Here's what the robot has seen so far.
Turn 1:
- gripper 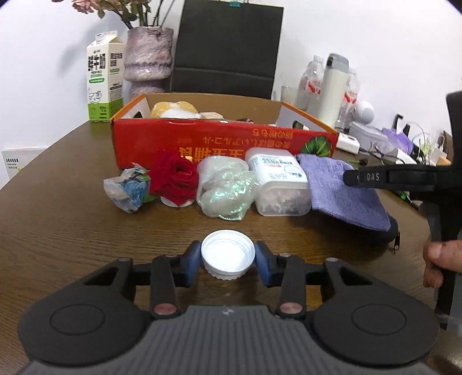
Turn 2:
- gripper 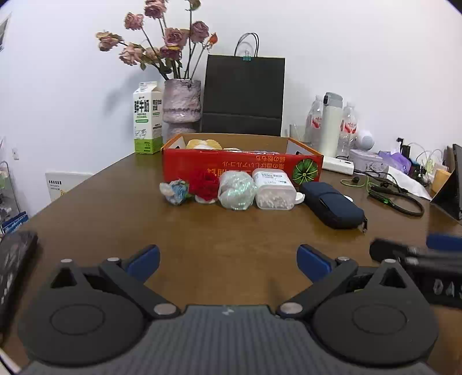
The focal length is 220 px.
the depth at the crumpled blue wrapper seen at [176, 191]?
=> 332 millimetres.
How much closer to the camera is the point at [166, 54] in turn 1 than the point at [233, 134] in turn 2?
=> 160 millimetres.
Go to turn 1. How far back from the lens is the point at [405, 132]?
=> 590 millimetres.
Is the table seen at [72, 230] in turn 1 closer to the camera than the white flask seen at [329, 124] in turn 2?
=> Yep.
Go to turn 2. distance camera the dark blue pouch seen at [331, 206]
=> 304 millimetres.
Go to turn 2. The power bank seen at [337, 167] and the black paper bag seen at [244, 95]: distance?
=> 357 millimetres.
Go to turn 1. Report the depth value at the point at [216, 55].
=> 448 millimetres.
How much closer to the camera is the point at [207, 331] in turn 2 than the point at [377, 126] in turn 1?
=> 601 millimetres.
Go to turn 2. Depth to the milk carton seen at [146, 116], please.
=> 599 millimetres.
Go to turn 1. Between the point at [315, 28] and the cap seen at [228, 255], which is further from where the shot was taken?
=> The point at [315, 28].
